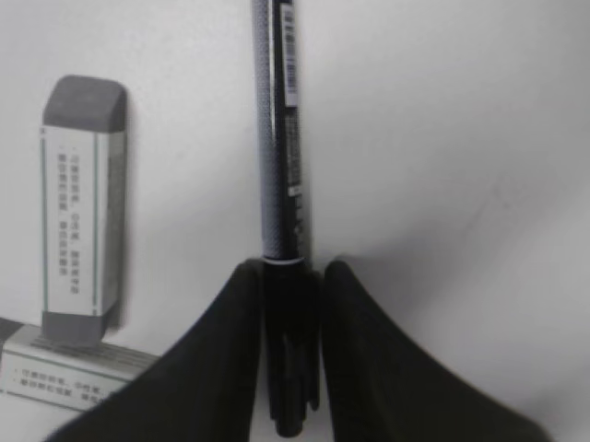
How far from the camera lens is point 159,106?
11.0 centimetres

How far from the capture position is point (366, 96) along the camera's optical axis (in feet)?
0.357

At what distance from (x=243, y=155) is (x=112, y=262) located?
0.138ft

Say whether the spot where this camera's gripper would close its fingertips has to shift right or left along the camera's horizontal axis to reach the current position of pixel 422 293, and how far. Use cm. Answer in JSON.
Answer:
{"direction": "right", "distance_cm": 3.5}

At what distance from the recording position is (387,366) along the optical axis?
0.074 metres

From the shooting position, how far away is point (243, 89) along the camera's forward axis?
10.8 cm

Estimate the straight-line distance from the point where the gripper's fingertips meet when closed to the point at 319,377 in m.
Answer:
0.022

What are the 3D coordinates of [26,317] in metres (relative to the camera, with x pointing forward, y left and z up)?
(0.122, 0.073, -0.030)

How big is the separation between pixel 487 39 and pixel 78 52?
3.74 inches

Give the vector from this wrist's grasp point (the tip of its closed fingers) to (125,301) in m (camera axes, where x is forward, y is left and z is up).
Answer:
(0.001, 0.045, -0.001)

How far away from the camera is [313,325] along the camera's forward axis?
116 millimetres

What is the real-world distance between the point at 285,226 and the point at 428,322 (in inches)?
1.94

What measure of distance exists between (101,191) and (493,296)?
0.334ft

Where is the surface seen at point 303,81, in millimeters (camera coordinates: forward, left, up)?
(108, -2, 29)

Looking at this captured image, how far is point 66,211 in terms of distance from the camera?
4.16 inches

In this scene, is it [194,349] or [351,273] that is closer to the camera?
[194,349]

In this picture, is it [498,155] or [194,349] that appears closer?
[194,349]

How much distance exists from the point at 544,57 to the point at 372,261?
63 millimetres

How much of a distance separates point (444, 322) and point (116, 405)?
88 millimetres

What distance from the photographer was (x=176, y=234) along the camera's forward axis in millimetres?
117

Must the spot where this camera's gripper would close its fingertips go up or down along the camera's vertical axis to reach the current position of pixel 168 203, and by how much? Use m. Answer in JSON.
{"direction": "up", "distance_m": 0.026}

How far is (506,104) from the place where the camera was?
10.9 centimetres

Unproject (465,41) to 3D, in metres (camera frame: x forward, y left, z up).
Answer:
(0.106, -0.039, 0.038)

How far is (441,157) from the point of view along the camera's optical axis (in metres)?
0.112
